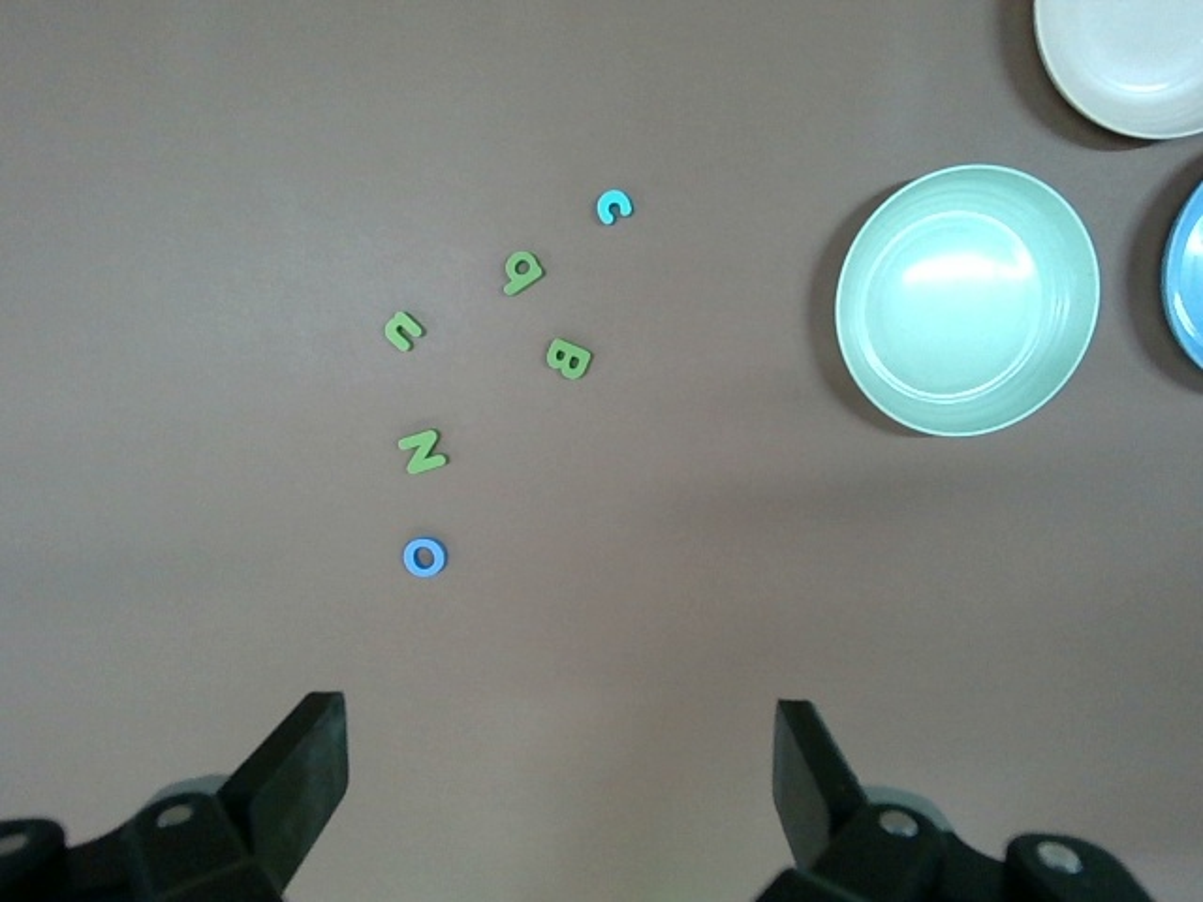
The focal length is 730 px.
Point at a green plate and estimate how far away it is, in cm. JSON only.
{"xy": [967, 295], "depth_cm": 55.8}
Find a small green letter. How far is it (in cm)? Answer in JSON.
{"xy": [570, 357], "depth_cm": 56.4}
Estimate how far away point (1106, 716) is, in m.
0.626
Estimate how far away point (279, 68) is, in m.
0.529
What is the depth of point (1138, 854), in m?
0.649
